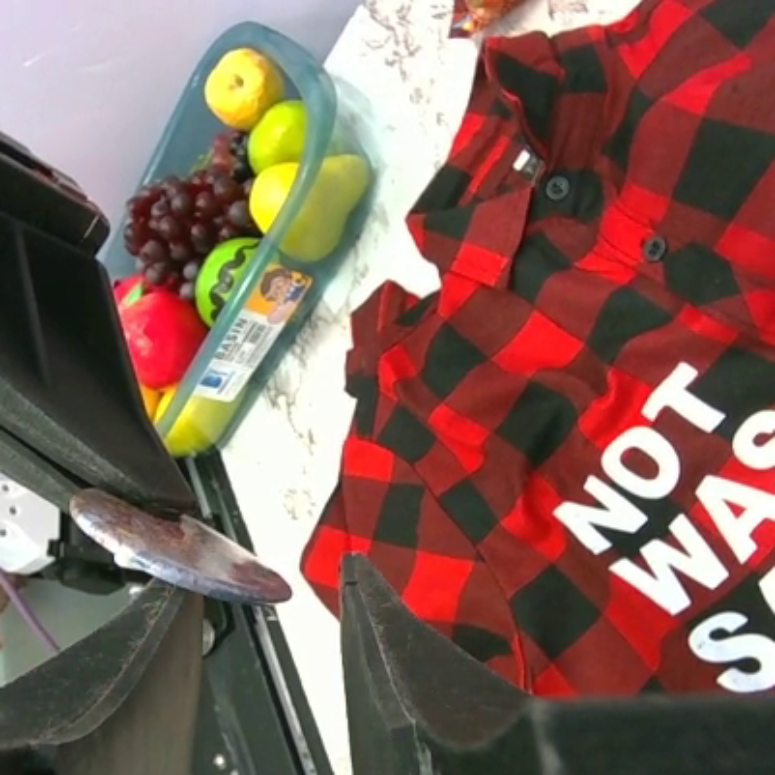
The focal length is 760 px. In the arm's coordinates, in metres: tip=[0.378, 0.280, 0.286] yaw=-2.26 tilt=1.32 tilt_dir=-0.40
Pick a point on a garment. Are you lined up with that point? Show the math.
Garment: at (632, 449)
Where the gripper would land if lowered straight down: (273, 568)
Offset right in the picture: about -0.039 m (measured parallel to the ground, though from here the point appears right of the landing spot)
Offset up in the picture: about 0.093 m
Picture right, in the arm's axes = (cos(yaw), sin(yaw)) = (cos(-2.26), sin(-2.26)) = (-0.636, -0.772)
Picture up, in the arm's axes = (-sin(yaw), cos(yaw)) = (0.772, -0.636)
Move = offset right * picture right + offset up * picture up = -0.039 * (-0.636, -0.772) + 0.093 * (0.772, -0.636) = (0.097, -0.029) m
New position = tip + move = (0.378, 0.280) + (0.097, -0.029) = (0.475, 0.251) m
Length of the move = sqrt(0.097^2 + (-0.029)^2) = 0.101 m
Lined up (within 0.02 m)? 0.101 >= 0.02, so no
